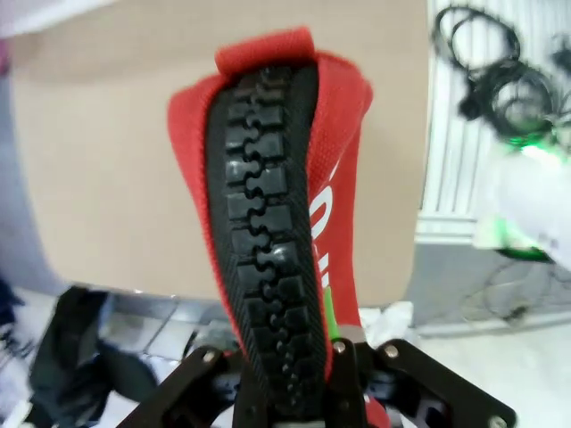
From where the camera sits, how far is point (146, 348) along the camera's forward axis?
5.971ft

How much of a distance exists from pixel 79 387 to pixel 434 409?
1.803 metres

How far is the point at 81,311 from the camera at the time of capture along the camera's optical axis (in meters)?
1.404

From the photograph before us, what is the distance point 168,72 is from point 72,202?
0.828 feet

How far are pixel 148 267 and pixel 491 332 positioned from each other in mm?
1735

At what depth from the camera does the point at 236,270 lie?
6.5cm

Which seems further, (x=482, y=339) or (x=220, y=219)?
(x=482, y=339)

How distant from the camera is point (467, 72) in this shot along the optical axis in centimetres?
39.6

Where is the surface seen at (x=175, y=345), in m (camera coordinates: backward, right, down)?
(-1.756, -0.665, 0.755)

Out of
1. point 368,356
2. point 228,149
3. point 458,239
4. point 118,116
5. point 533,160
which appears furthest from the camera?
point 458,239

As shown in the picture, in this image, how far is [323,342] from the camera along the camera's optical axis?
0.073 meters

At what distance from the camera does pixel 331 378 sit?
0.283 ft

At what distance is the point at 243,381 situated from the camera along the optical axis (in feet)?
0.289

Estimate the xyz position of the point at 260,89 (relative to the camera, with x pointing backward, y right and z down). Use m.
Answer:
(-0.067, -0.006, -0.029)

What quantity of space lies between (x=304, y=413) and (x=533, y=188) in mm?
462

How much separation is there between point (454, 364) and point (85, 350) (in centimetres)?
183.5

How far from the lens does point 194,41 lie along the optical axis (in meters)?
0.317

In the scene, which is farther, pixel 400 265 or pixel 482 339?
pixel 482 339

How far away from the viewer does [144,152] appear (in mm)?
376

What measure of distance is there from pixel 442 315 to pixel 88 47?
5.581ft

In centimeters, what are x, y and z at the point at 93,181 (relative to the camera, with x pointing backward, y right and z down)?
(-39.9, -27.3, -5.3)

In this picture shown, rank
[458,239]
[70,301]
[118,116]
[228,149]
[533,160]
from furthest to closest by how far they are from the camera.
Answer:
[70,301] > [458,239] > [533,160] > [118,116] > [228,149]

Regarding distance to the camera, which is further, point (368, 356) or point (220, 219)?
point (368, 356)
